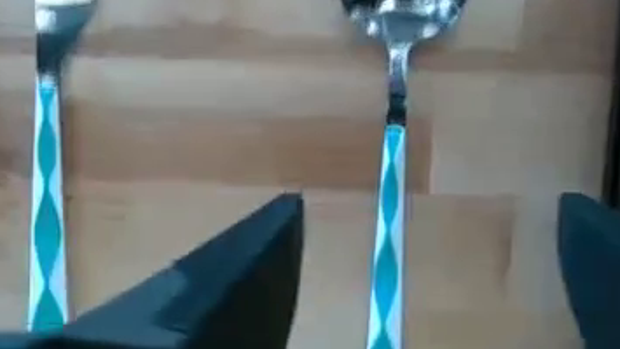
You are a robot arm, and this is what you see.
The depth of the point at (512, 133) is 19 cm.
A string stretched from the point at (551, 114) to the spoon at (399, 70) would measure 5 cm.
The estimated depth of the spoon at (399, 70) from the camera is 19 cm.
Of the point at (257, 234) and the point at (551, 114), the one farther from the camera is the point at (551, 114).
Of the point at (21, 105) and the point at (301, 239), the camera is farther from the point at (21, 105).
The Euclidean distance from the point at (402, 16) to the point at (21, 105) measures 14 cm.
